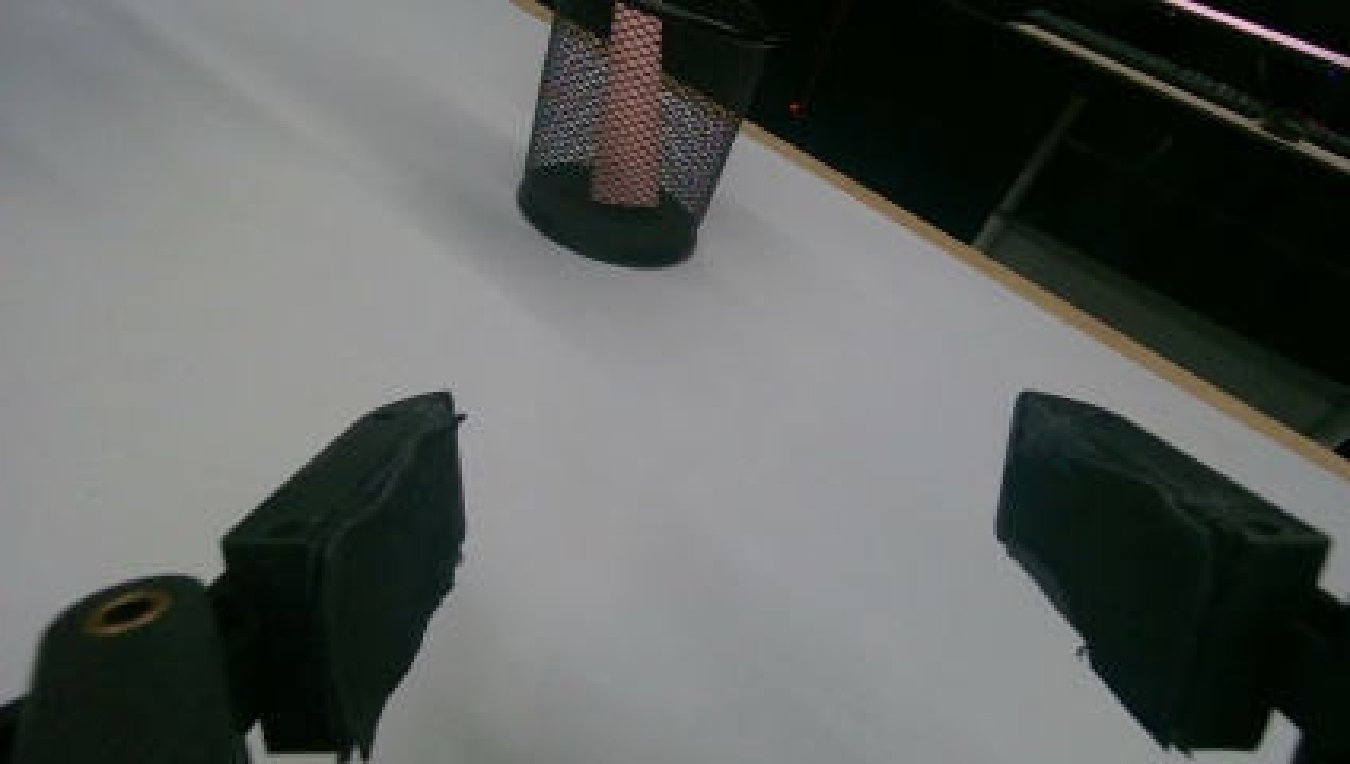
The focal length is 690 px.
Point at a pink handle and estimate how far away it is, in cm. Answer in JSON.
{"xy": [628, 122], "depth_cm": 25.6}
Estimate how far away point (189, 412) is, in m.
0.17
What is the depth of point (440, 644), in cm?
14.4
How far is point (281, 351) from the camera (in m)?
0.19
